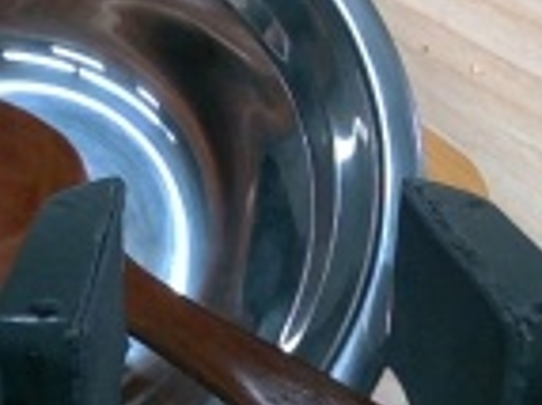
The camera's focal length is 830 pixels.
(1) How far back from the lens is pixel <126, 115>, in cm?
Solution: approximately 16.9 centimetres
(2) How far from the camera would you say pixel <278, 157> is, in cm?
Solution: approximately 14.8 centimetres
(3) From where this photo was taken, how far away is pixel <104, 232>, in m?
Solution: approximately 0.088 metres
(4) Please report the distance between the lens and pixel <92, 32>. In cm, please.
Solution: approximately 16.4 centimetres
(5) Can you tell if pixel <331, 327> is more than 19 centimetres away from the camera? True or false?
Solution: false
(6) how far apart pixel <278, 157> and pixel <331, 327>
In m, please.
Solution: approximately 0.043 metres
